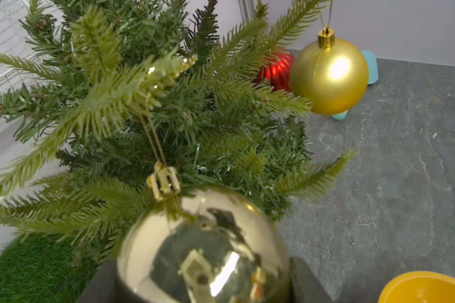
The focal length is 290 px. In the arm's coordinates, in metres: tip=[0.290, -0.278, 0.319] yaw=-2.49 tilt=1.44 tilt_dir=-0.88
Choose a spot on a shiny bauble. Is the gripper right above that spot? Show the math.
Shiny bauble: at (202, 256)
Going straight down, the gripper lands at: (197, 276)
Error right in the image ≈ 0.009 m
Error up in the image ≈ -0.009 m (measured in the arm's xy plane; from this camera angle, the point appears above the landing spot)
Image right, in the arm's axes = (cos(yaw), sin(yaw)) = (cos(-2.49), sin(-2.49)) = (-0.795, -0.606)
Image up, in the arm's axes = (-sin(yaw), cos(yaw)) = (0.606, -0.795)
Move = error right * image right + error up * image up = 0.009 * (-0.795, -0.606) + (-0.009) * (0.606, -0.795) = (-0.013, 0.002) m
Target = tip + move = (0.290, -0.278) + (-0.013, 0.002) = (0.277, -0.276) m
Distance to move = sqrt((-0.013)^2 + 0.002^2) = 0.013 m
Lined up (within 0.02 m)? 0.013 < 0.02, so yes
